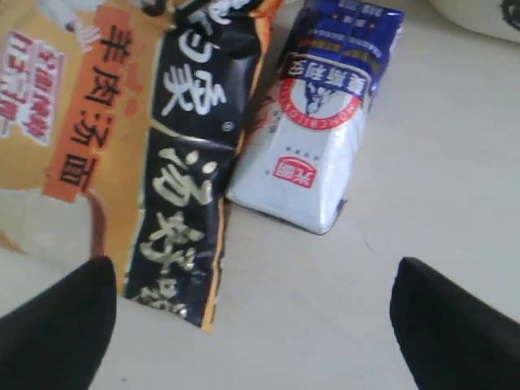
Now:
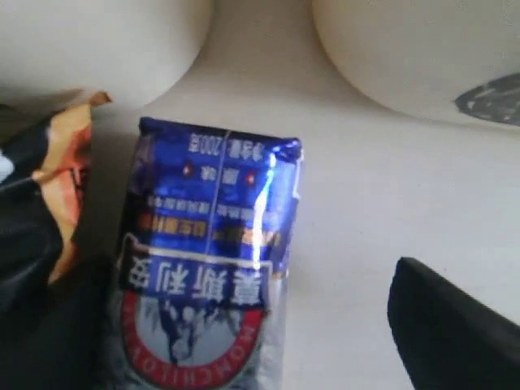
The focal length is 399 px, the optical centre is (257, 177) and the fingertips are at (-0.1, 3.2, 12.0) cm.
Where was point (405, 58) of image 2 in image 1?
out of view
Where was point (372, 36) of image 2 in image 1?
out of view
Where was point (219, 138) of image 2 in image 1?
[358, 2]
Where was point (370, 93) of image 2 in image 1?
[445, 8]
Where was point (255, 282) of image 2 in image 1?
[361, 82]
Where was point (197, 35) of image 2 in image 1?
out of view
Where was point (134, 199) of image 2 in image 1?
[297, 35]
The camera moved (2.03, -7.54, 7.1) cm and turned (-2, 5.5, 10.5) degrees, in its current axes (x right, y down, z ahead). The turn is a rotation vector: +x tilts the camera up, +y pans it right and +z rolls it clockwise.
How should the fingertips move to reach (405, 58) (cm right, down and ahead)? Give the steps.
Same point in image 1: out of view, so can't triangulate
Estimated depth ≈ 10.5 cm
Right of the camera = (x - centre x) · depth / focal length = (405 - 257) · 10.5 / 399 = 3.9 cm
Down from the camera = (y - centre y) · depth / focal length = (58 - 177) · 10.5 / 399 = -3.1 cm
Offset = (right, down, depth) - fingertips = (3.9, -3.1, 10.5) - (-0.1, 3.2, 12.0) = (4.0, -6.3, -1.5) cm
Would closing now pinch that exact spot? no
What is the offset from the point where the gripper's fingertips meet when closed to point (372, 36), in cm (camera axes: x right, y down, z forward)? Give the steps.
Same point in image 1: out of view, so can't triangulate
Estimated depth ≈ 10.5 cm
Right of the camera = (x - centre x) · depth / focal length = (372 - 257) · 10.5 / 399 = 3.0 cm
Down from the camera = (y - centre y) · depth / focal length = (36 - 177) · 10.5 / 399 = -3.7 cm
Offset = (right, down, depth) - fingertips = (3.0, -3.7, 10.5) - (-0.1, 3.2, 12.0) = (3.1, -6.9, -1.5) cm
Would closing now pinch that exact spot? no
